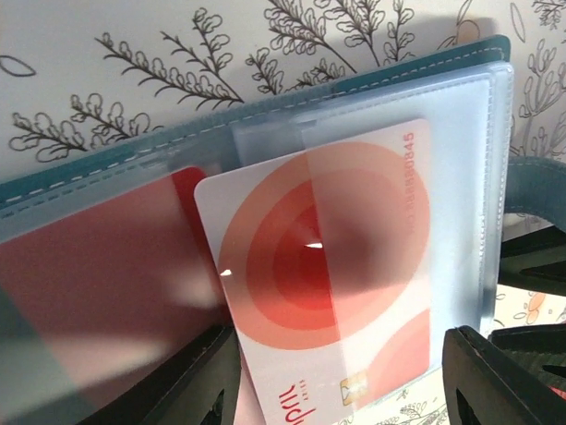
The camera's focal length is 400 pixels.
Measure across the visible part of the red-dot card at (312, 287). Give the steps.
Real size ≈ 5.3 cm
Edges: (230, 311), (428, 255)
Size in the image = sqrt((428 - 230)^2 + (311 - 255)^2) = 206 px
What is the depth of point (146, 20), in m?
0.069
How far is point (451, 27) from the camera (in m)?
0.106
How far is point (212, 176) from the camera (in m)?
0.075
